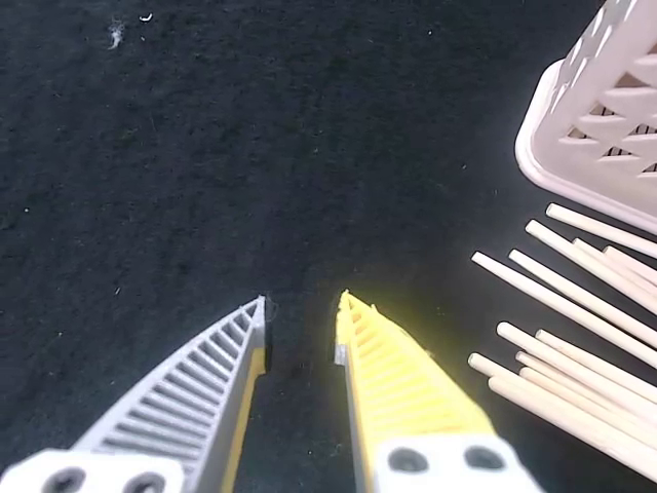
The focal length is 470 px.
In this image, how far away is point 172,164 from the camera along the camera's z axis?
0.210 meters

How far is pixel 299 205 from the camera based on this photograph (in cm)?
20.4

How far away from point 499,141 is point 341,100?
0.075m

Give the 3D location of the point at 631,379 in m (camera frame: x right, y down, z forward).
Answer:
(0.121, 0.053, 0.180)

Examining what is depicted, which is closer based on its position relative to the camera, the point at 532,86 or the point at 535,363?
the point at 535,363

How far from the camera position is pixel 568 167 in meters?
0.188

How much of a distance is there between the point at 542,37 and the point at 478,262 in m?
0.124

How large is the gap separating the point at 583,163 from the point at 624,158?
0.62 inches

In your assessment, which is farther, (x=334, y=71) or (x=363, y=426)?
(x=334, y=71)

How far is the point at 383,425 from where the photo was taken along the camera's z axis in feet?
0.293

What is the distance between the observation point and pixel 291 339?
0.611 feet

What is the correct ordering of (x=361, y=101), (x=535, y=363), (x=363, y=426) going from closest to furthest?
1. (x=363, y=426)
2. (x=535, y=363)
3. (x=361, y=101)

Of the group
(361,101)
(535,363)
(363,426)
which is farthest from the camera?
(361,101)

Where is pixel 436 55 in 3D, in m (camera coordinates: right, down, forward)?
(0.059, -0.090, 0.228)

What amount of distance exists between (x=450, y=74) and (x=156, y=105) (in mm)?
140

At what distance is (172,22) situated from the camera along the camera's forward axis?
23.3cm

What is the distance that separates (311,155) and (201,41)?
8.2cm

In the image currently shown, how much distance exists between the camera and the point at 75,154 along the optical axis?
0.694ft

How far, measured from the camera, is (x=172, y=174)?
20.8 centimetres

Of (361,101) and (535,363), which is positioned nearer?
(535,363)

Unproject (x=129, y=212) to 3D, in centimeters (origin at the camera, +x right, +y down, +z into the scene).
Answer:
(-8.1, -1.2, 20.3)

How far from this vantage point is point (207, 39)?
0.756 ft

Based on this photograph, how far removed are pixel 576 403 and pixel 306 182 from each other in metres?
0.139
